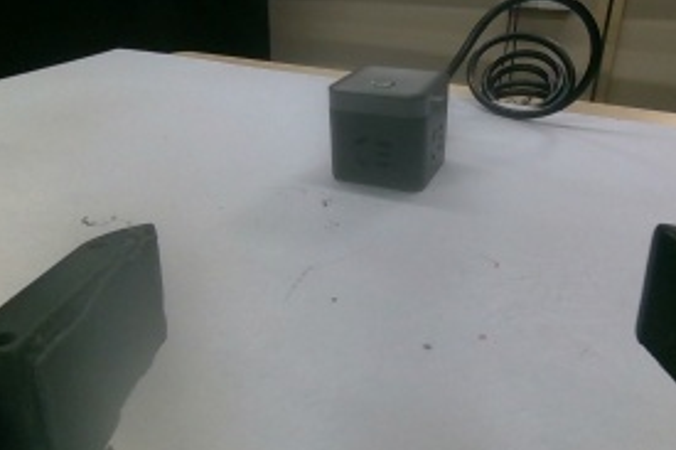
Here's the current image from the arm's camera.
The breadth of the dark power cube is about 6.4 cm.
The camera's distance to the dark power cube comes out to 28.9 cm.
